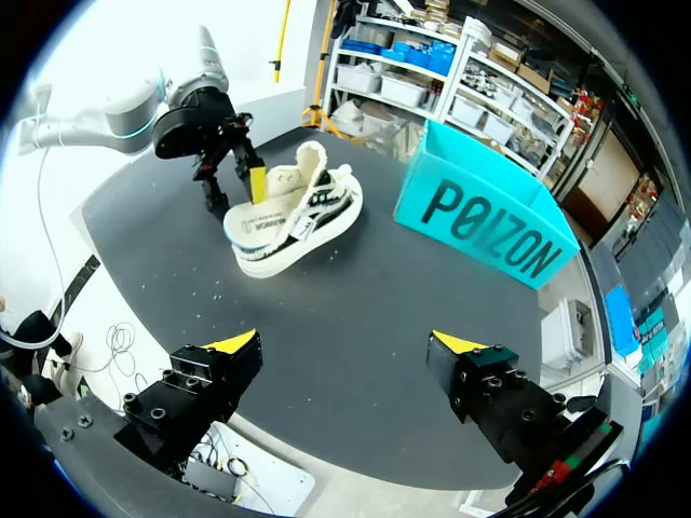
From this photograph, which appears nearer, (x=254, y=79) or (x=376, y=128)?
(x=254, y=79)

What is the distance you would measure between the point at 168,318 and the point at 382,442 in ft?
1.046

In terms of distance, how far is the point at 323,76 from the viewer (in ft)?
6.041

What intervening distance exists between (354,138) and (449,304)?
2.238m

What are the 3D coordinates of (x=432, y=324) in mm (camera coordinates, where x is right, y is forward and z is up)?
(126, 310, -100)

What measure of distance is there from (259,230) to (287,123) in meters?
0.498

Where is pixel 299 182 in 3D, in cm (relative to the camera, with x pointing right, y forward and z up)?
(-7.3, 33.5, 11.4)

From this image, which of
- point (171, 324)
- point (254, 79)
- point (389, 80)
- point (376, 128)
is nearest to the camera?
point (171, 324)

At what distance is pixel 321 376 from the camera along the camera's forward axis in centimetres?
24.2

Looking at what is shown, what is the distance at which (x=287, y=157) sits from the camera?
521 millimetres

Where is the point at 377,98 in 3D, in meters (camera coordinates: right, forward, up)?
(0.294, 1.819, 1.535)

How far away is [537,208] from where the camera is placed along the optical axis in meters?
0.472

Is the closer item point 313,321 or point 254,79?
point 313,321

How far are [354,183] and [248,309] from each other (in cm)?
27.4

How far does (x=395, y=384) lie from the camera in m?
0.249

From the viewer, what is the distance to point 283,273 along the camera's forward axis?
1.045 feet

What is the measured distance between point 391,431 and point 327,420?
7.8 cm

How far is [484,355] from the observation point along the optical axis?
7.0 cm

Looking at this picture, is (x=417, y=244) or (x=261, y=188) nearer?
(x=261, y=188)

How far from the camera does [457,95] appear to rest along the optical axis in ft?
4.785

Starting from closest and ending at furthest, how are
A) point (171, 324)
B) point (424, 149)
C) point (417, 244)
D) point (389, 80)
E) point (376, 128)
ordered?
point (171, 324), point (424, 149), point (417, 244), point (389, 80), point (376, 128)

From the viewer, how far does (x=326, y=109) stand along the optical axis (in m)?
2.156

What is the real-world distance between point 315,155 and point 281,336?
9.62 inches
